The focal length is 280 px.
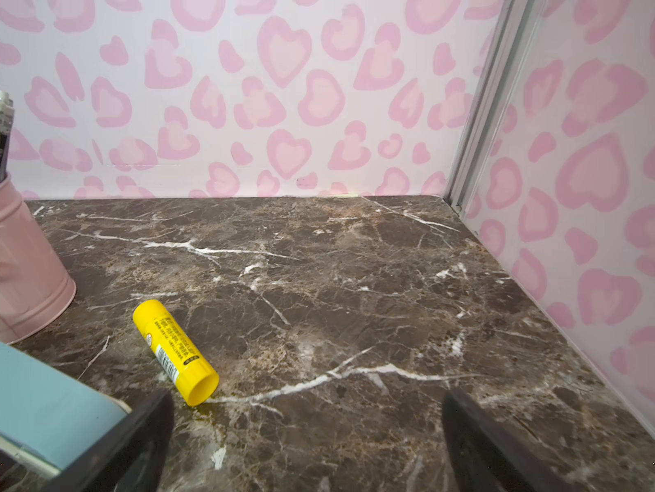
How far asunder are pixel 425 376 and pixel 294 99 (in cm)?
37.7

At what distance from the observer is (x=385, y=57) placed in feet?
1.309

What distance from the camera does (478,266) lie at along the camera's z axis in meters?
0.343

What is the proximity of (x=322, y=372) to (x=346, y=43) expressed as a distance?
392mm

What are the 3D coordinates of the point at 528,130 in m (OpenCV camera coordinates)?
(0.266, -0.143, 0.391)

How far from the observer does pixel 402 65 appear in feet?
1.334

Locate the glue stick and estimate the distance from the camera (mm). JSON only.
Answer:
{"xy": [175, 351], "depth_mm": 197}

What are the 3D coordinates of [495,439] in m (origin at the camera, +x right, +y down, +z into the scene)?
(0.043, 0.046, 0.074)

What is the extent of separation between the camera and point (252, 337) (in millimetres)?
241

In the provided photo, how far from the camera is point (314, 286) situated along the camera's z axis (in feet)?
0.975

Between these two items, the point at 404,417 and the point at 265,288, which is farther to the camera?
the point at 265,288

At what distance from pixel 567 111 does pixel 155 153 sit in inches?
22.10

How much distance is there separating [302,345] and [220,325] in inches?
3.13

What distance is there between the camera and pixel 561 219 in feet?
1.154

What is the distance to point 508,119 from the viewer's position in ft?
1.391

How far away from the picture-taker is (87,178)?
0.431 meters

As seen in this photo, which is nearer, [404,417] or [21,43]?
[404,417]

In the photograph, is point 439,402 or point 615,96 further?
point 615,96
